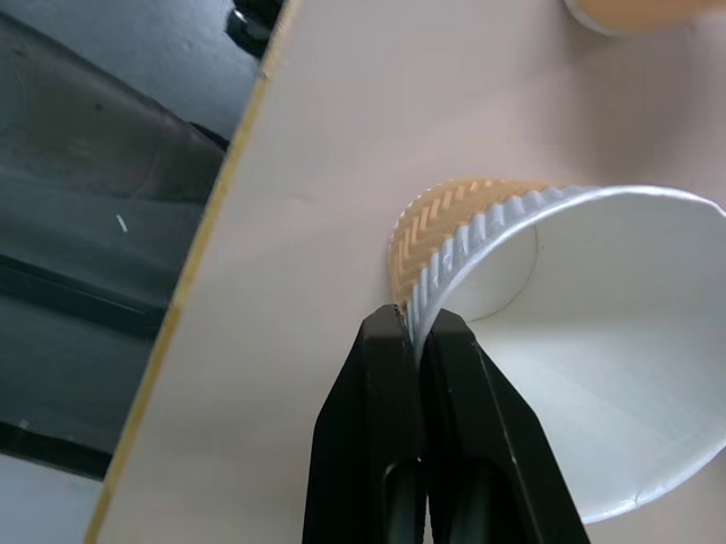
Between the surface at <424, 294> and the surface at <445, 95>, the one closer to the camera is the surface at <424, 294>.
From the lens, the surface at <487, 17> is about 6.7 in away.
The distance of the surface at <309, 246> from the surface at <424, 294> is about 4.2 in.
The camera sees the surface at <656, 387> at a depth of 3.9 in.
